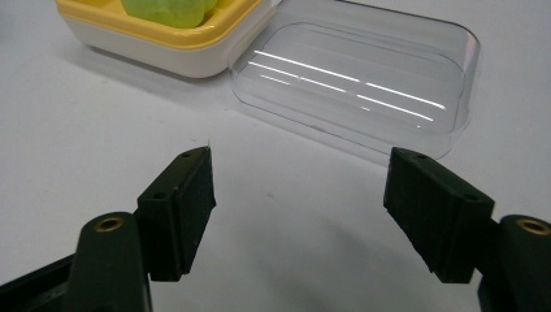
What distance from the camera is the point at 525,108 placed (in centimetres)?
15.6

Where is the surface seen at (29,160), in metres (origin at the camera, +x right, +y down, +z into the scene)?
(-0.133, 0.003, 0.151)

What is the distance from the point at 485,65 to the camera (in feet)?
0.584

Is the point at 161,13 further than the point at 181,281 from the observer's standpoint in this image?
Yes

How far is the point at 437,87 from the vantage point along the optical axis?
0.552 ft

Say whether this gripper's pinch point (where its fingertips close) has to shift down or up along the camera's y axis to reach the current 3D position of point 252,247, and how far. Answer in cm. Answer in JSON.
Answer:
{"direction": "down", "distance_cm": 3.2}

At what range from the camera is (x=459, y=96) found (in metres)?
0.164

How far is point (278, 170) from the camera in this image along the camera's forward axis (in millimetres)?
140

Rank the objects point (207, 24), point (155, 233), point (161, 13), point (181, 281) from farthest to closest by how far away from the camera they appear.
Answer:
1. point (161, 13)
2. point (207, 24)
3. point (181, 281)
4. point (155, 233)

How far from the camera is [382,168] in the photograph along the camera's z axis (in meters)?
0.138

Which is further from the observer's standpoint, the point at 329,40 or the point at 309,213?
the point at 329,40

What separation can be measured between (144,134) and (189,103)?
0.032 m

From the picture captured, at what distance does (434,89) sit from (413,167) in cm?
10.8

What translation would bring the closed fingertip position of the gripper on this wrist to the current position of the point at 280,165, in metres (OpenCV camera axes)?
(-0.006, -0.002, 0.029)

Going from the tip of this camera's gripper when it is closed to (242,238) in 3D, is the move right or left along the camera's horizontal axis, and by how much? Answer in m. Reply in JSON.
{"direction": "left", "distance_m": 0.023}

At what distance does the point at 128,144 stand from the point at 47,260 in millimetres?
64

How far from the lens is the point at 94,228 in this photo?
0.209 feet

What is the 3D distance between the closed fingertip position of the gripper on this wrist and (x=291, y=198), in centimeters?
2.3

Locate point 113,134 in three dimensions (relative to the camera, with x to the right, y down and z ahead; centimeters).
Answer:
(-9.1, -1.2, 15.9)

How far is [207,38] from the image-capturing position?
0.154 m

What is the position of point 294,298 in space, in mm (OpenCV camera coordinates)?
(7, 54, 107)

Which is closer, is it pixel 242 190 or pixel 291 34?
pixel 242 190

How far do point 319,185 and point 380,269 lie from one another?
0.044 metres

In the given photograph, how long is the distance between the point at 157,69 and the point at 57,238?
0.117m

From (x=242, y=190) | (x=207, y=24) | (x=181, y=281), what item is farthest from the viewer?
(x=207, y=24)

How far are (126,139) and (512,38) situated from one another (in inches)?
10.20

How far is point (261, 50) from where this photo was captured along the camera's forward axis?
0.646ft
